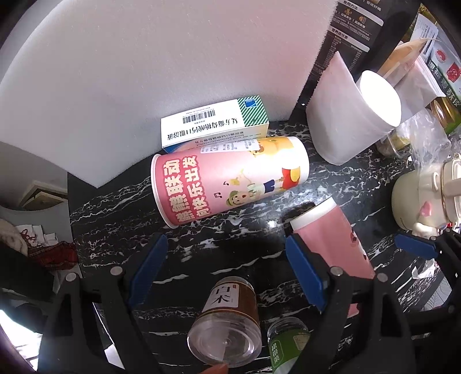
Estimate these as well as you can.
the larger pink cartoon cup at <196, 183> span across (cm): 6.9
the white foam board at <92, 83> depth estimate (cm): 10.0
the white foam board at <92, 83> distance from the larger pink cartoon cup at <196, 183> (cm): 14.0
